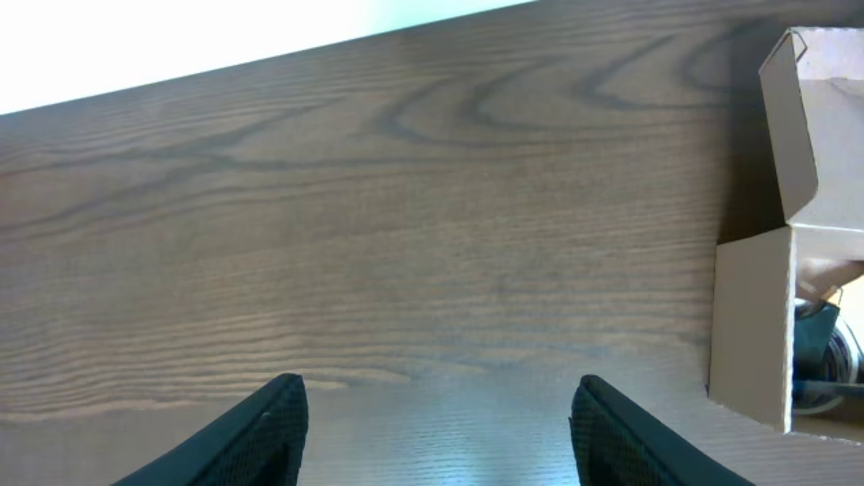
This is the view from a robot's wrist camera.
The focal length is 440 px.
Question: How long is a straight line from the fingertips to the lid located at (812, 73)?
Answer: 42.8 centimeters.

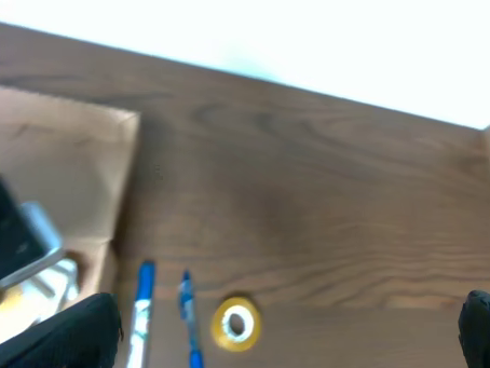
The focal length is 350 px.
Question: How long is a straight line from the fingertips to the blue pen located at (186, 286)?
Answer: 34.0 centimeters.

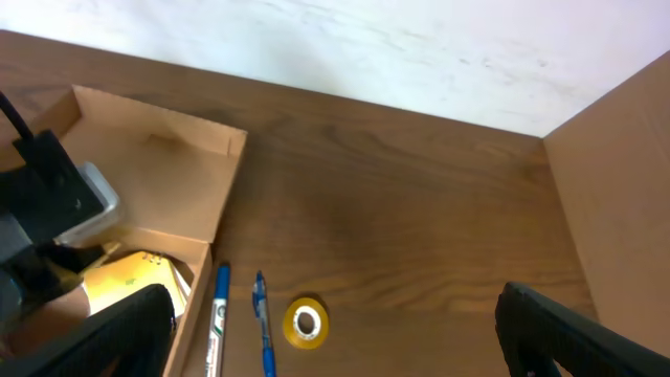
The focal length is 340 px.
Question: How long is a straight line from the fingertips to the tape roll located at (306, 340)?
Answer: 33.8 centimeters.

